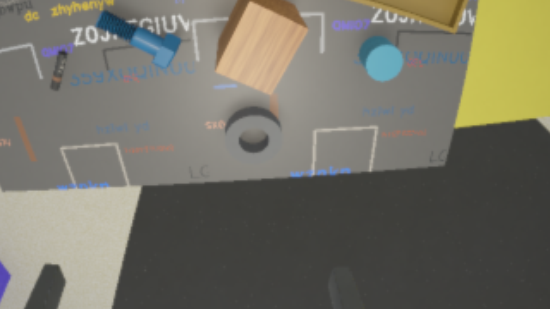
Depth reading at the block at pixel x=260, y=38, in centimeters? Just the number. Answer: 29.8
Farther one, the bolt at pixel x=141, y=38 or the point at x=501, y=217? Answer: point at x=501, y=217
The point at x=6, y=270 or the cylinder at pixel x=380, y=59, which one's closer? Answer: cylinder at pixel x=380, y=59
